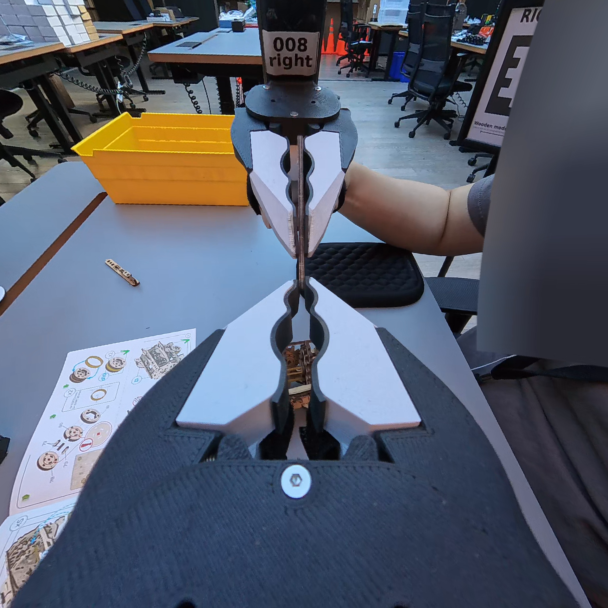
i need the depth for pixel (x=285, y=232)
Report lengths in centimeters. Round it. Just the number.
15
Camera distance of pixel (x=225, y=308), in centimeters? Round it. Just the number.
35
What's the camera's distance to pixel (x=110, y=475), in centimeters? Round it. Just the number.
5
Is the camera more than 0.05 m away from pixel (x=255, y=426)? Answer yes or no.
Yes
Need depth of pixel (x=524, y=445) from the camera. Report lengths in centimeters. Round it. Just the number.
26
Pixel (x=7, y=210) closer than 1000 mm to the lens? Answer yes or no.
Yes
